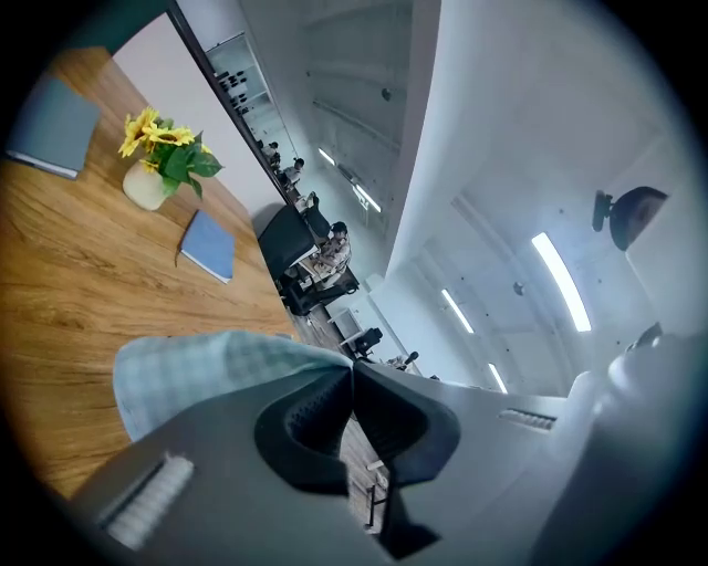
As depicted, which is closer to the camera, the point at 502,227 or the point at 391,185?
the point at 502,227

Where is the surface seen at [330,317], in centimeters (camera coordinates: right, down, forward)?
(-69.4, 109.1, 471.8)

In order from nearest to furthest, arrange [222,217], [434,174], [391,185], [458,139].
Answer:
[222,217] → [458,139] → [434,174] → [391,185]

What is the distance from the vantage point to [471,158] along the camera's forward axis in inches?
65.10

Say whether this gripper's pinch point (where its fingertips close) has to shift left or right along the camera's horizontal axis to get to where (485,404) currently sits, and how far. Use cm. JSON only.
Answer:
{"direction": "right", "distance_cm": 4.3}

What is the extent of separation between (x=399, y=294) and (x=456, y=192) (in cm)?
302.8

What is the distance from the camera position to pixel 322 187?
4.95 m

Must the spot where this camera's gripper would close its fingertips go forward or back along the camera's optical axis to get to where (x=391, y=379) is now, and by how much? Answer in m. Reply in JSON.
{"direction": "back", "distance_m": 0.033}

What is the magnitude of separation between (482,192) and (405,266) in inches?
119.49

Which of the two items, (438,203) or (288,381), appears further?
(438,203)

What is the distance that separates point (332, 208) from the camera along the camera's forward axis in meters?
4.92

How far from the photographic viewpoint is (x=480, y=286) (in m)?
3.15

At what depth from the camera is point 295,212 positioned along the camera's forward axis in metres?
0.97

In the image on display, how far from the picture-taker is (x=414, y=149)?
123.9 cm

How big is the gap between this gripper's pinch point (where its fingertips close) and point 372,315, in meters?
4.61

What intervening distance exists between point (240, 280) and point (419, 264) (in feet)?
15.99

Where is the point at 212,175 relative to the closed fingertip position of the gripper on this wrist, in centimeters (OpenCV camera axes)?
(-30.1, -27.2, 13.9)

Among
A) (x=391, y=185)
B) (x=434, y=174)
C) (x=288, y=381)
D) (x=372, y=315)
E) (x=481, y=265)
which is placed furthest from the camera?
(x=372, y=315)

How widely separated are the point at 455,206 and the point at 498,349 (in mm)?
3738

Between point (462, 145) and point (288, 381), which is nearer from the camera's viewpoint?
point (288, 381)

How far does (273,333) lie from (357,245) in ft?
15.14

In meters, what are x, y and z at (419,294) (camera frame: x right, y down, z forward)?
(1.903, 0.419, 4.640)

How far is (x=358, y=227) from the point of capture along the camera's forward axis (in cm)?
494.3

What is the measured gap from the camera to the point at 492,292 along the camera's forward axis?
2888mm

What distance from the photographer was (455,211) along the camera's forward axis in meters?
2.75

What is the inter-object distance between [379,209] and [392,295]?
2427 millimetres

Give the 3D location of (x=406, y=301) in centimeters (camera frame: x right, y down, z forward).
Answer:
(149.7, 60.4, 462.7)
